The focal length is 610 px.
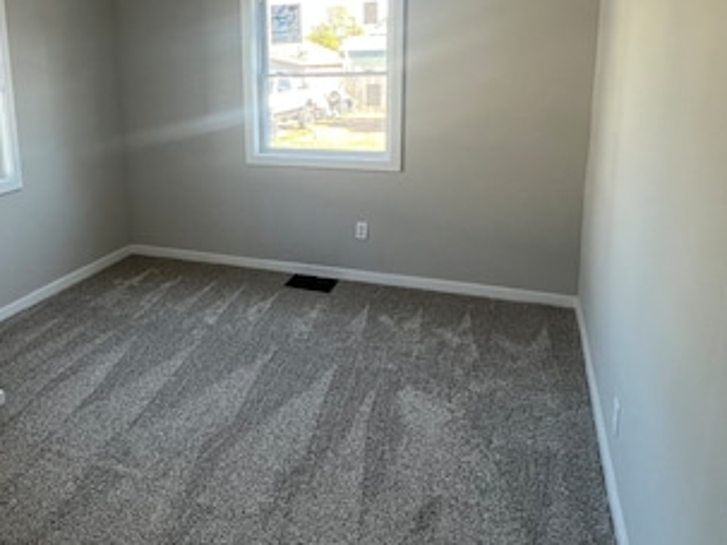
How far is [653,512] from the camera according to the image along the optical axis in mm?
1800

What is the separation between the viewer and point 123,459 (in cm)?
240

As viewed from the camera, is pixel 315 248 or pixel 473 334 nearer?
pixel 473 334

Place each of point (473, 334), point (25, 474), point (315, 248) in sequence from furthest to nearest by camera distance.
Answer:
point (315, 248) > point (473, 334) > point (25, 474)

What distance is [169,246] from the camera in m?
4.60

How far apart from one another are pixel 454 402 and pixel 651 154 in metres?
1.45

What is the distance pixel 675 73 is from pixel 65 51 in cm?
351

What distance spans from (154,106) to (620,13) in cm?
303

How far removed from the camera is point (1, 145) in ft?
10.9

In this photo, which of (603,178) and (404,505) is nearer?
(404,505)

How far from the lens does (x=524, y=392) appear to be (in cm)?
310

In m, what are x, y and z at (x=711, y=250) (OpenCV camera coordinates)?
(0.65, -0.06, 1.35)

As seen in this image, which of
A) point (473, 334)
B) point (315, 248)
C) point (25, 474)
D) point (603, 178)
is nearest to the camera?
point (25, 474)

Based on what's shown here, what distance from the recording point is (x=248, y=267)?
176 inches

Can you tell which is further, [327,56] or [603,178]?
[327,56]

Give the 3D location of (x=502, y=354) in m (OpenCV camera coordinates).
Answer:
(0.66, 0.39, 3.44)

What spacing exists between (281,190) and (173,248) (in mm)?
1051

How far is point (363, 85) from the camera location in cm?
396

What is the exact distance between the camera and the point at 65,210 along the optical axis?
3883mm

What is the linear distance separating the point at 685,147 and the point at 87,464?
2247mm

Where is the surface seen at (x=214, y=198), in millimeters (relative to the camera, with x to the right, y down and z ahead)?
(-1131, -565, 4380)

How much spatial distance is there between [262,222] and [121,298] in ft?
3.75

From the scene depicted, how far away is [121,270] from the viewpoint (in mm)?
4339
